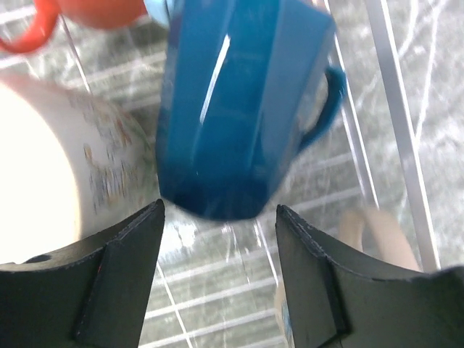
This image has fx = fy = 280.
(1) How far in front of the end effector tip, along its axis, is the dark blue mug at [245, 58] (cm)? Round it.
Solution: 4
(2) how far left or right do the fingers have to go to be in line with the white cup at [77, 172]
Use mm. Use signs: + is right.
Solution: -46
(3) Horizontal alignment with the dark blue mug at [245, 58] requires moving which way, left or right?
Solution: right
